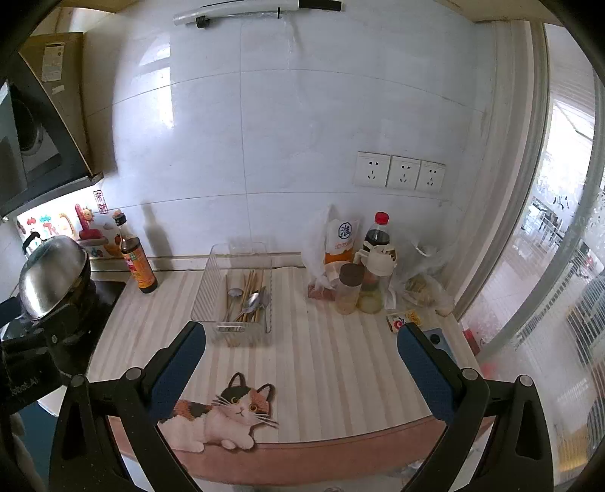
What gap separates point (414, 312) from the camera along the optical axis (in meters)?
0.54

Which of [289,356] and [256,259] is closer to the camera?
[289,356]

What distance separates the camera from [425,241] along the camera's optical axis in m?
0.67

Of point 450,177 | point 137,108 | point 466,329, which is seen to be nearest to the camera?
point 137,108

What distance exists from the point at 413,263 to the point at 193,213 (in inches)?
22.62

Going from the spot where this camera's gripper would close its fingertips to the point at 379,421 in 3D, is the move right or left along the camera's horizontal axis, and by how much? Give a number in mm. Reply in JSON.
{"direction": "right", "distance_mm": 139}

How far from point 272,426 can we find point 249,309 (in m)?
0.27

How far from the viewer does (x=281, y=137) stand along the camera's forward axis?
1.491 feet

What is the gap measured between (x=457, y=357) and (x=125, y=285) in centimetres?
94.7

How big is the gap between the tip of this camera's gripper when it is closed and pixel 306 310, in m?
0.43

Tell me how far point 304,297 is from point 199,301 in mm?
259

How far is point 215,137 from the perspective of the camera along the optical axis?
0.43m

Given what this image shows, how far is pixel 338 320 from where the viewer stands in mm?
533

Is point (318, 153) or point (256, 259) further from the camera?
point (256, 259)

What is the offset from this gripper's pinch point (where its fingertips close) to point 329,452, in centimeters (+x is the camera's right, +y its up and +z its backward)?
(4.4, -29.9, -16.7)

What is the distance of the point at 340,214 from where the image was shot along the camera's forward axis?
1.938ft

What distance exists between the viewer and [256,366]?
0.43 m

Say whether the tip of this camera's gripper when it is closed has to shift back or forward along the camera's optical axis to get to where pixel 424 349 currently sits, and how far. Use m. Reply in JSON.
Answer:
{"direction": "back", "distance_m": 0.048}

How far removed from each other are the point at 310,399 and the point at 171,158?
595 mm

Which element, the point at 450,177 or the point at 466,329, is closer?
the point at 450,177

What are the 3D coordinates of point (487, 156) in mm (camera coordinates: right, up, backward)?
(459, 253, -409)

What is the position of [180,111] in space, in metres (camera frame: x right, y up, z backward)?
(-0.267, 0.316, -0.381)

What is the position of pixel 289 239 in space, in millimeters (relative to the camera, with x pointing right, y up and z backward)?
(-39, 48, -627)

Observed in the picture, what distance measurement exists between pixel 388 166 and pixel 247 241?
1.354 feet

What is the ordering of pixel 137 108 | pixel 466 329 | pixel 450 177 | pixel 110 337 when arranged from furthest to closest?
pixel 466 329 → pixel 450 177 → pixel 110 337 → pixel 137 108

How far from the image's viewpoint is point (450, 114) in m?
0.42

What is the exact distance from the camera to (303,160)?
1.618 ft
